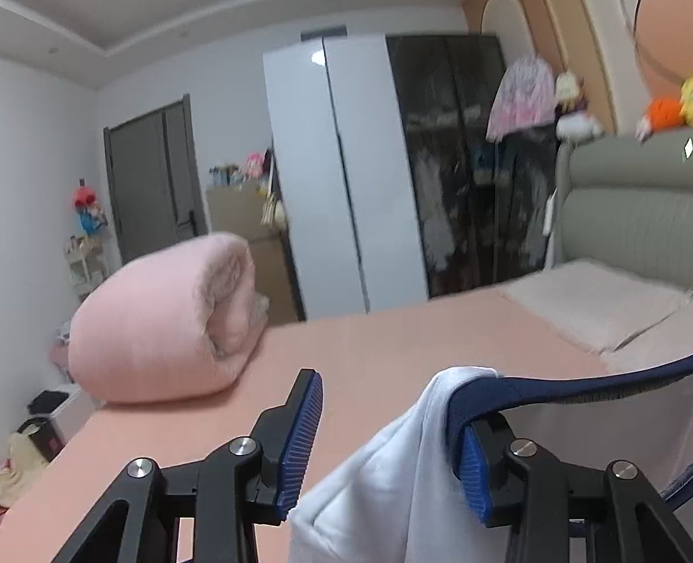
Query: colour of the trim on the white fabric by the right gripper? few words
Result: navy blue
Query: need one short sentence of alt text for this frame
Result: Two black grippers with blue pads work with a white garment over a pink bed in a bedroom.
Query: Quick sanity check: the spot at x=421, y=247 more than 6 feet out from the camera?
Result: Yes
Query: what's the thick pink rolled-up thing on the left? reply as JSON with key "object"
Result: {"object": "rolled duvet"}
Query: Say which is nearer to the lens: the navy neckband near x=586, y=386 or the spot at x=407, y=70.
Result: navy neckband near x=586, y=386
Query: For this image, determine the depth of the rolled pink duvet near x=152, y=324. [feet] Leave out the unit.
Result: 3.1
